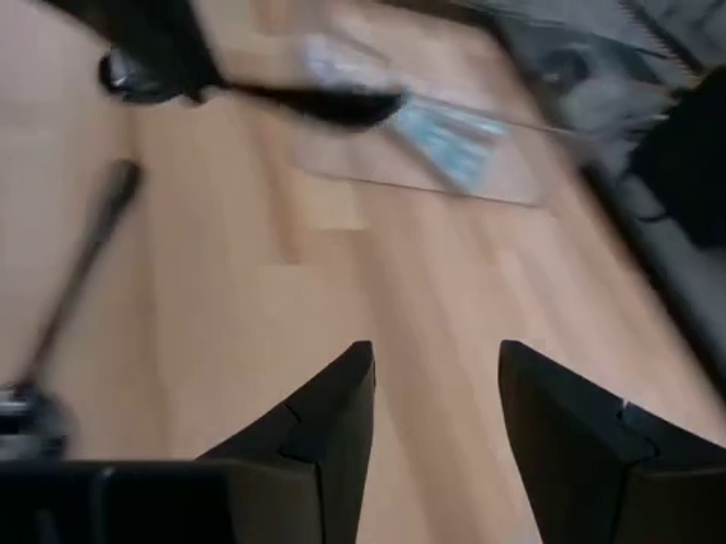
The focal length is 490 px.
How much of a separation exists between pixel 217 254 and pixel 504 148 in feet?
0.955

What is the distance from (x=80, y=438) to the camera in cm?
21.1

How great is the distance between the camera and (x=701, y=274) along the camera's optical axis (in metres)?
2.019

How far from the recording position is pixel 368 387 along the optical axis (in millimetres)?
85

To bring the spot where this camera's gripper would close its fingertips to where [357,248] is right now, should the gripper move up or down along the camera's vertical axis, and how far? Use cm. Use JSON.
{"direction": "up", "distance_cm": 3.4}

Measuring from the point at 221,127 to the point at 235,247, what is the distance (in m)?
0.101

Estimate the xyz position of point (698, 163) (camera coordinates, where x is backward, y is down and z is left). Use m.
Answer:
(-2.021, -0.472, -1.461)

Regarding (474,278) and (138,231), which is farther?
(474,278)

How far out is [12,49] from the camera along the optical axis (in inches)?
12.44

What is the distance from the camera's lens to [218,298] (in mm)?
269

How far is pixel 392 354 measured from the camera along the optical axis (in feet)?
0.940

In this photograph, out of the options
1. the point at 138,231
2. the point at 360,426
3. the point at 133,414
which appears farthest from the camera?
the point at 138,231

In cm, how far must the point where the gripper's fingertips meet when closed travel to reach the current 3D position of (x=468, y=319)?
22.0

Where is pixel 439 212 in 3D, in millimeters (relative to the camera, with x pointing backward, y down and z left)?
(-371, -46, -59)

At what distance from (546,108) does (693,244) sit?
2089mm

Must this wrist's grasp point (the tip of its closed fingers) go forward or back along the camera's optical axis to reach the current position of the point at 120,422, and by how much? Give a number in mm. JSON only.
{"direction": "forward", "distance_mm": 111}

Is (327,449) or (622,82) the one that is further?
(622,82)

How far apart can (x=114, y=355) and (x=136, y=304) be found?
0.095ft

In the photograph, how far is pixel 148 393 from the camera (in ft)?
0.754

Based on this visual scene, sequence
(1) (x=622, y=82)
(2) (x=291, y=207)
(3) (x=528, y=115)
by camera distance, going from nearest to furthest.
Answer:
(2) (x=291, y=207) → (3) (x=528, y=115) → (1) (x=622, y=82)

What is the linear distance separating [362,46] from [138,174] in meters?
0.267

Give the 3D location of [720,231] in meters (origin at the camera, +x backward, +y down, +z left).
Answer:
(-2.046, -0.178, -1.586)

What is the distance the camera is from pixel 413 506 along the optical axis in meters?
0.240

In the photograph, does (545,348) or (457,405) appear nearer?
(457,405)

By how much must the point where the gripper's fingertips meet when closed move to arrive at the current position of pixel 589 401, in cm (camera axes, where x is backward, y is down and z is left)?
(3.5, 0.1, -1.7)

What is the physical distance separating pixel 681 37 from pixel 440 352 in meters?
4.306

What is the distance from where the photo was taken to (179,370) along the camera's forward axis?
240 mm
